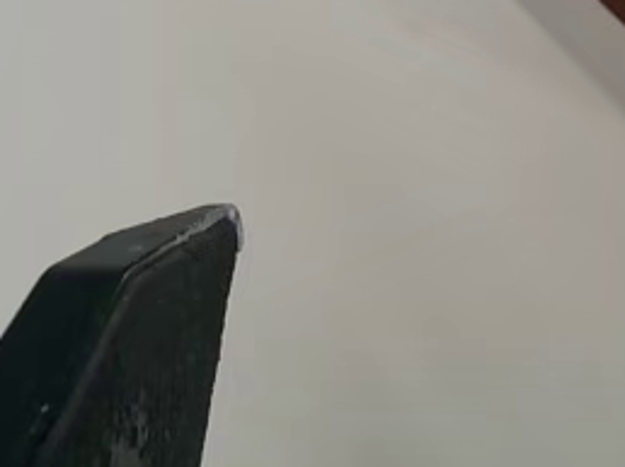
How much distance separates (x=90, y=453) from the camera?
69mm

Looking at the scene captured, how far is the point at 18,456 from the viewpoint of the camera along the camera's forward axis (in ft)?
0.207

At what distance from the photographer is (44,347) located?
7.1cm

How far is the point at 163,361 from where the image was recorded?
0.271 feet

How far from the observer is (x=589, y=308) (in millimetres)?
213

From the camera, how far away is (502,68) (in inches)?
10.02

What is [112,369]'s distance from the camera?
7.2 cm

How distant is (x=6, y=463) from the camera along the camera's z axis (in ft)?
0.207

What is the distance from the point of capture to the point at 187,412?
0.294 feet
